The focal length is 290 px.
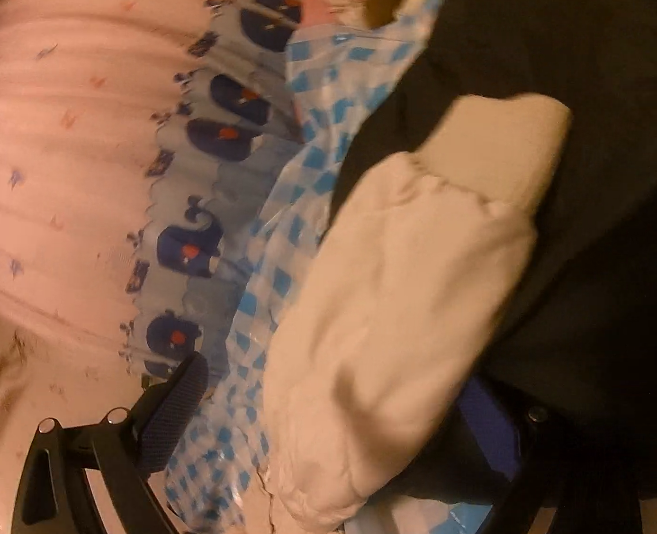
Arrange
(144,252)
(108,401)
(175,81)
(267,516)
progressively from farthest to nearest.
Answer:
(108,401) > (144,252) > (175,81) > (267,516)

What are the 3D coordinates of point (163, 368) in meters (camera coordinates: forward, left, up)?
(0.988, 0.662, -0.404)

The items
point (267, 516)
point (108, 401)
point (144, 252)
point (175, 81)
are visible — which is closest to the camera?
point (267, 516)

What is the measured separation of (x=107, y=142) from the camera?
0.66m

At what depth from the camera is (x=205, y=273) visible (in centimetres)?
87.0

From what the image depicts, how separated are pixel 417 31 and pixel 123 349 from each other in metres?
1.34

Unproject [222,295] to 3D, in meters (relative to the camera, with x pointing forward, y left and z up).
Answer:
(1.006, 0.382, -0.103)

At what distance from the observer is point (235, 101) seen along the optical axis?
29.48 inches

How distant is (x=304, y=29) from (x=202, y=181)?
0.54 meters

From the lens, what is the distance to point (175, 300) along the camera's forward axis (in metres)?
0.94

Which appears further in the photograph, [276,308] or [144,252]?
[144,252]

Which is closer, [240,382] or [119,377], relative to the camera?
[240,382]

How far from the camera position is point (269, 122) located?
0.80m

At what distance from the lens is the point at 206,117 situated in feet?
2.38

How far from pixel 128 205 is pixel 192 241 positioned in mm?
258

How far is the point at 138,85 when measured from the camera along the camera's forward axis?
624mm

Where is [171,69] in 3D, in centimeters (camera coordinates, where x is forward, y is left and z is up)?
(64.2, 47.2, 60.2)

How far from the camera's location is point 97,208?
0.73 meters

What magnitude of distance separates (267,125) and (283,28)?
35.4 cm

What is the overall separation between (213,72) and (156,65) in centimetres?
19.3

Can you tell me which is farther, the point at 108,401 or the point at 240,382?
the point at 108,401

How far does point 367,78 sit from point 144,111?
0.67m

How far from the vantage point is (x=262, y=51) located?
71.6 cm
